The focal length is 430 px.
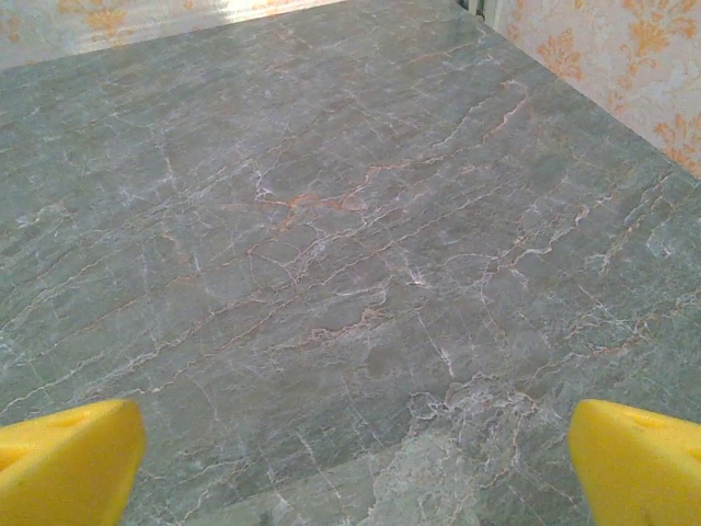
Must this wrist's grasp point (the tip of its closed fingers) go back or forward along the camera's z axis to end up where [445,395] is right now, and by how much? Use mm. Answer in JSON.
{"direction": "forward", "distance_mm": 67}

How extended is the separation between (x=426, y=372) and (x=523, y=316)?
4.9cm

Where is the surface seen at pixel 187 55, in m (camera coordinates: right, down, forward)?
(-0.140, -0.171, 0.355)

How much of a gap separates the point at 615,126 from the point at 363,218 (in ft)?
0.560

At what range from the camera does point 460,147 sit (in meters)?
0.255

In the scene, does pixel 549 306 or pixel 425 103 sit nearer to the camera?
pixel 549 306

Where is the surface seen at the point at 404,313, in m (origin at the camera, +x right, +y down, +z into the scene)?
(0.021, 0.023, 0.184)

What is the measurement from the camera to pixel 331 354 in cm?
17.3

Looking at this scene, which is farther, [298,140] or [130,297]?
[298,140]

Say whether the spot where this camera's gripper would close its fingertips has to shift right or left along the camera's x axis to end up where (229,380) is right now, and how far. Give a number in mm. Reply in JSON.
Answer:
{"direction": "left", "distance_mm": 50}

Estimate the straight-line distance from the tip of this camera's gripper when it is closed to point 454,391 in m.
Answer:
0.078

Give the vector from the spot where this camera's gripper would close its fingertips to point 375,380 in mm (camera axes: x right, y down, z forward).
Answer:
(7, 12, 72)

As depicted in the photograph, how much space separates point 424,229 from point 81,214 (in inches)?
7.41

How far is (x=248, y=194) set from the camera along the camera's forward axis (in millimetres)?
238

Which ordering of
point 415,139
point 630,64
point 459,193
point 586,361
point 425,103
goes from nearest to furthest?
point 586,361
point 459,193
point 415,139
point 425,103
point 630,64

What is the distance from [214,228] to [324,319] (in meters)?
0.083

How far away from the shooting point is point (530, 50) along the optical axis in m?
0.398

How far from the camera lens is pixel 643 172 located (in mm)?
232

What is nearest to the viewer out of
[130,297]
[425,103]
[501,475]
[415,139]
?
[501,475]

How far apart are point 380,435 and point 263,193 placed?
0.145 m

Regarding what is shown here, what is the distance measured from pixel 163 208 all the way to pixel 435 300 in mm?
155

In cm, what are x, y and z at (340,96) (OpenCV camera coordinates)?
(-1.0, -11.4, 30.0)

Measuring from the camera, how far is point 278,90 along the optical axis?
1.017 ft

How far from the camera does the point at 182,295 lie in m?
0.196

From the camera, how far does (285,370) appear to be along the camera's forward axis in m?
0.170

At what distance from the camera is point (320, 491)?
0.142m

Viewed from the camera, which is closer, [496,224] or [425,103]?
[496,224]
